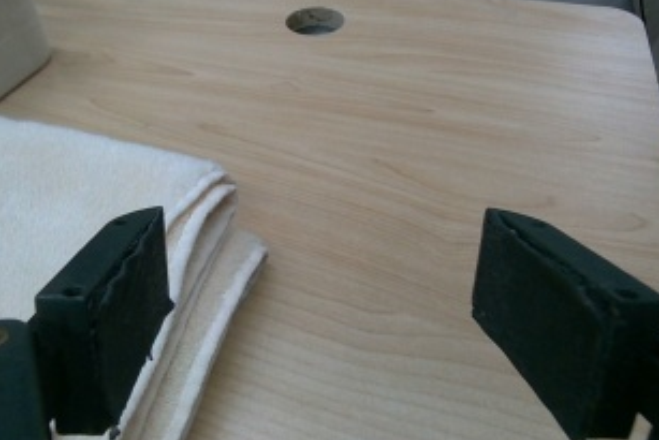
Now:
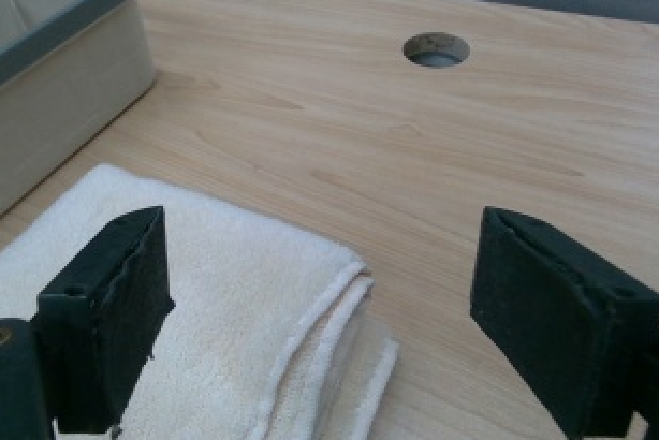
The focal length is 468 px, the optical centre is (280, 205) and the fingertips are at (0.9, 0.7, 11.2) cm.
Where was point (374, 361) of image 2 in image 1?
[241, 258]
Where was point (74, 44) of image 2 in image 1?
out of view
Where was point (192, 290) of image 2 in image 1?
[72, 209]
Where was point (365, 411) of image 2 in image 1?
[230, 296]
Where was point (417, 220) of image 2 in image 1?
[292, 156]
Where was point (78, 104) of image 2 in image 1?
out of view
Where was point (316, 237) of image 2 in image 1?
[182, 155]
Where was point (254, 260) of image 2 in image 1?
[127, 176]
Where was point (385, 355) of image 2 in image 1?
[252, 254]
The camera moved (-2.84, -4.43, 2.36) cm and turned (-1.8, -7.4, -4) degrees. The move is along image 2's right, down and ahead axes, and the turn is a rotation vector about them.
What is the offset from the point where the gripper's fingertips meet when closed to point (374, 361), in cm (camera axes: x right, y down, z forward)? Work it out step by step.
Same point in image 1: (241, 258)
Lens distortion: small
Without the rotation = (241, 258) rotated by (1.8, 7.4, 4) degrees = (298, 242)
Disparity in y = 242 - 361 = -119 px
Pixels from centre = 242 - 205 = 37 px
Depth = (focal length × move down - pixels from centre × move ahead) / disparity = (468 × (-4.43) - 37 × 2.36) / (-119) = (-2073.24 - 87.32) / (-119) = -2160.56 / (-119) = 18.2 cm
Right of the camera = (x - centre x) × depth / focal length = (374 - 280) × 18.2 / 468 = 3.7 cm
Down from the camera = (y - centre y) × depth / focal length = (361 - 205) × 18.2 / 468 = 6.1 cm
Offset = (right, down, depth) - fingertips = (3.7, 6.1, 18.2) - (0.9, 0.7, 11.2) = (2.8, 5.4, 7.0) cm
If I closed now, would that point be between the fingertips? no
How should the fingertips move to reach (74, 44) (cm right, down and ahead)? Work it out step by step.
Same point in image 1: out of view, so can't triangulate
Depth by eye ≈ 28.4 cm
Right of the camera ≈ -12.6 cm
Down from the camera ≈ -9.9 cm
Offset = (right, down, depth) - fingertips = (-12.6, -9.9, 28.4) - (0.9, 0.7, 11.2) = (-13.5, -10.6, 17.2) cm
If I closed now, would that point be between the fingertips? no
